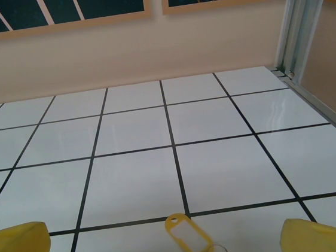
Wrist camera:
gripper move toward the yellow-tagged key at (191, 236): 2.3cm to the right; 7.9cm down; 7.1cm forward
